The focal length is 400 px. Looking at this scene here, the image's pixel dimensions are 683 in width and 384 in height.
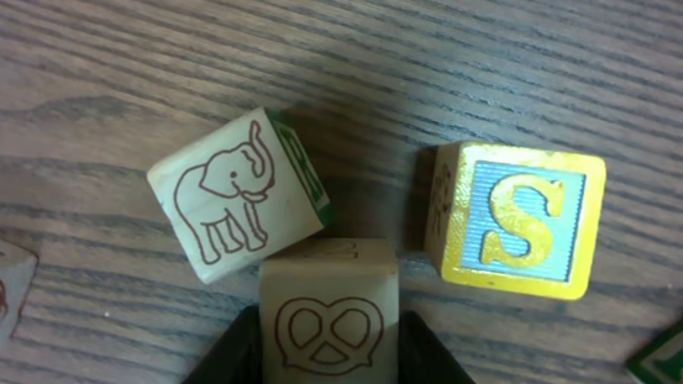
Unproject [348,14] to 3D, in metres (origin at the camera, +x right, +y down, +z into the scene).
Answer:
(0.002, -0.050, 0.112)

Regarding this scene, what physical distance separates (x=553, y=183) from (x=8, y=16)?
0.160 meters

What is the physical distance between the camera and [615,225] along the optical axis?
0.363ft

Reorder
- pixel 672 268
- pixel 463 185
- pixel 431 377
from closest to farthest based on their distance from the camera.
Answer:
pixel 431 377
pixel 463 185
pixel 672 268

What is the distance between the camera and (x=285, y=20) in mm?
114

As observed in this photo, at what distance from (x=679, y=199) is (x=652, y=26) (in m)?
0.048

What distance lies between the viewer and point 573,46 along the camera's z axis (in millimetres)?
108

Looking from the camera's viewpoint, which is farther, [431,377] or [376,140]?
[376,140]

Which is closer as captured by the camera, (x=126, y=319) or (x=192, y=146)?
(x=192, y=146)

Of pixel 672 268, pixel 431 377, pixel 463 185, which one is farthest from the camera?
pixel 672 268

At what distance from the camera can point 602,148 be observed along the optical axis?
0.109 m

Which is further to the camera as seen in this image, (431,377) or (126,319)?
(126,319)

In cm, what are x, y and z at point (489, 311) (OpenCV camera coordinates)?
(4.3, 3.4, 11.5)

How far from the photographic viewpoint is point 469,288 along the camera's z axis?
115 mm

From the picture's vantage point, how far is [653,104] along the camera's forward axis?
0.107 m

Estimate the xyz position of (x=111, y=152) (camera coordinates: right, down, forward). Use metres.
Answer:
(-0.070, -0.012, 0.121)

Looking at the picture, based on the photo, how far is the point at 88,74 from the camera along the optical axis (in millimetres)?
120

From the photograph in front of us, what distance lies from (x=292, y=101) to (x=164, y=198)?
0.045m

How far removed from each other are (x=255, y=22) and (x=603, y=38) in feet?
0.318

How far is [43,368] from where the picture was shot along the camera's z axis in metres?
0.129

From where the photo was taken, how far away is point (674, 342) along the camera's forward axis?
0.350ft

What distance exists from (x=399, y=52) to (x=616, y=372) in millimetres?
110

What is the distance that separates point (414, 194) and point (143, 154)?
0.267 feet
